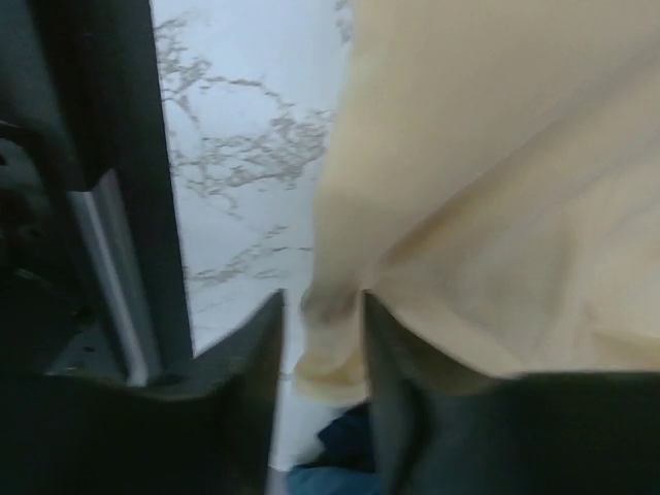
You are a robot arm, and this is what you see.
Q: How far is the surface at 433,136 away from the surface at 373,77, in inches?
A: 1.0 in
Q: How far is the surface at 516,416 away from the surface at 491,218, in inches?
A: 4.5 in
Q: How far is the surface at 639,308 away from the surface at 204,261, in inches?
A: 7.4 in
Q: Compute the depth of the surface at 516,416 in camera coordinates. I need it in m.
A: 0.037 m
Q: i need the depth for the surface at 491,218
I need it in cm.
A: 14.0 cm
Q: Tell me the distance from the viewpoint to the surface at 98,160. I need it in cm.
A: 17.0 cm
